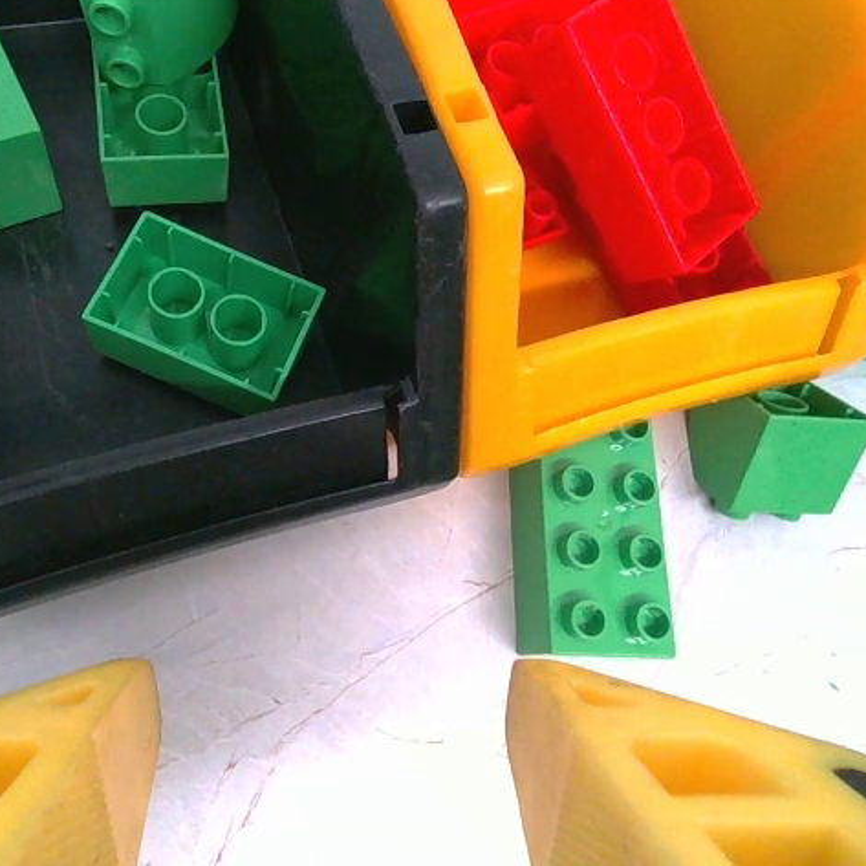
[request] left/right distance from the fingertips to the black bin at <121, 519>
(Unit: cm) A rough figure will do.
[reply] left 4
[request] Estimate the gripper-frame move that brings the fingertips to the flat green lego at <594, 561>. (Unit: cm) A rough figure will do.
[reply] right 6, down 3, forward 7
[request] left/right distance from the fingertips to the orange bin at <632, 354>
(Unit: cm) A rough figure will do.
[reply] right 7
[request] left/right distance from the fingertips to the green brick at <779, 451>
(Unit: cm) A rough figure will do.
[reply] right 11
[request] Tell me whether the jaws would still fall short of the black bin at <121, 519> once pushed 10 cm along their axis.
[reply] no
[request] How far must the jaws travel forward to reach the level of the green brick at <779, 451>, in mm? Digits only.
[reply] 92
